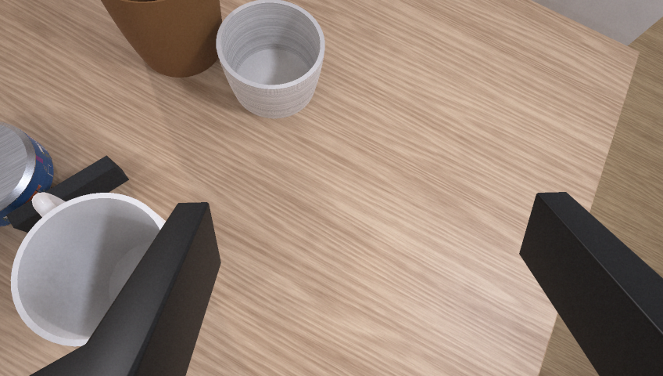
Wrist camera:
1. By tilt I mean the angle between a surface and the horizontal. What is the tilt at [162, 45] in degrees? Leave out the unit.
87
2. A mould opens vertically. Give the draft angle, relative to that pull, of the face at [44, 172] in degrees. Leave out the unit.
0
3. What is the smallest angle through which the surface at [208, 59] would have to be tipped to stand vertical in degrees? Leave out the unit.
8
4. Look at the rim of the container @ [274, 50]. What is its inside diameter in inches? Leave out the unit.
3.4
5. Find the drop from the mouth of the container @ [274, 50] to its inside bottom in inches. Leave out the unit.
2.3
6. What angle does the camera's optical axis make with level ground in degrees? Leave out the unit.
71
